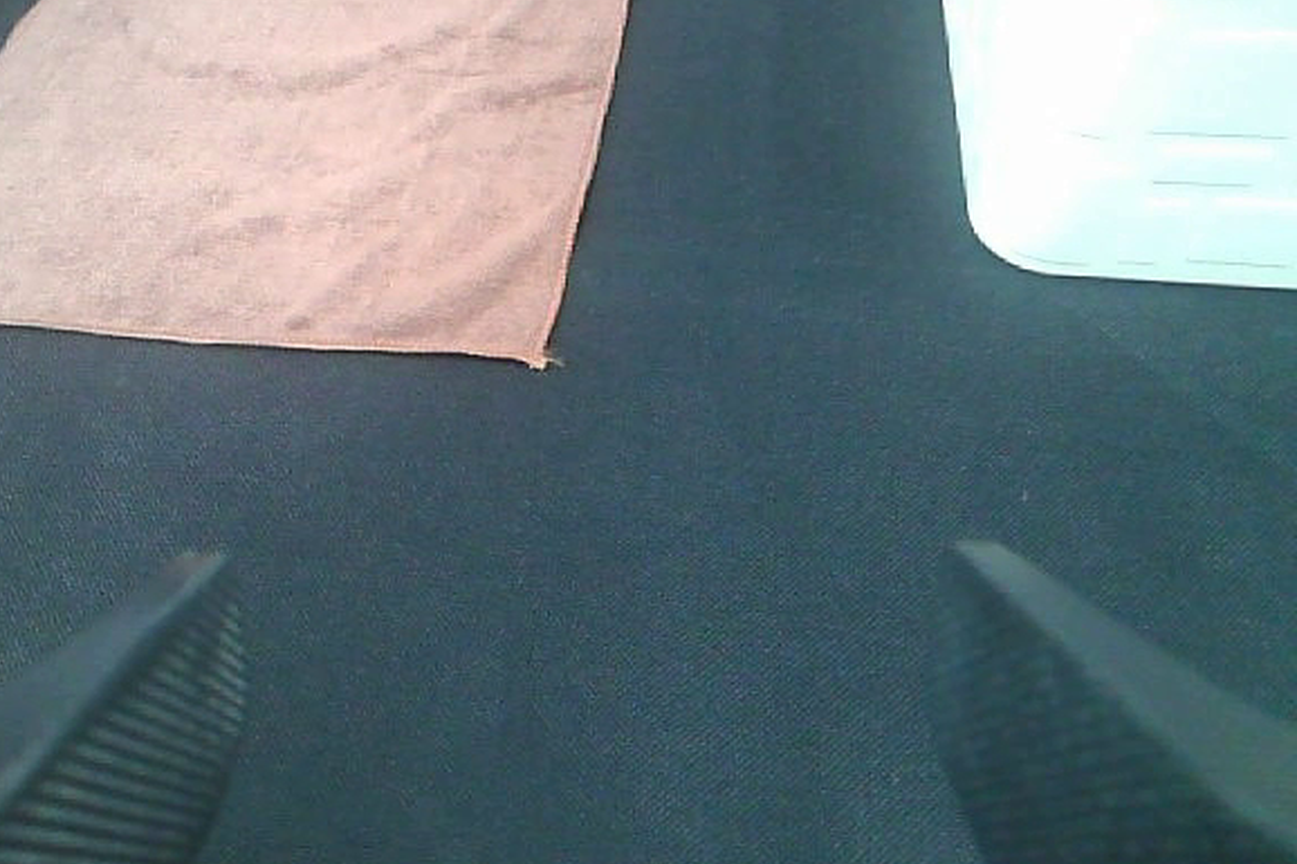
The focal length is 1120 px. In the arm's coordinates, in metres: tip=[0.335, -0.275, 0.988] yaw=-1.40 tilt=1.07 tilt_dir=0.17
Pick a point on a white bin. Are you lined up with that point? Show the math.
White bin: at (1118, 88)
Going straight down, the gripper lands: below the picture
Error right in the picture ≈ 0.190 m
Error up in the picture ≈ 0.260 m
Picture right, in the arm's axes = (cos(yaw), sin(yaw)) = (cos(-1.40), sin(-1.40)) = (0.170, -0.985)
Picture up, in the arm's axes = (-sin(yaw), cos(yaw)) = (0.985, 0.170)
Move = error right × picture right + error up × picture up = 0.190 × (0.170, -0.985) + 0.260 × (0.985, 0.170) = (0.288, -0.143) m
Target = tip + move = (0.335, -0.275) + (0.288, -0.143) = (0.623, -0.418) m
Length of the move = √(0.288² + (-0.143)²) = 0.322 m
Lined up (within 0.02 m)? 0.322 ≥ 0.02, so no
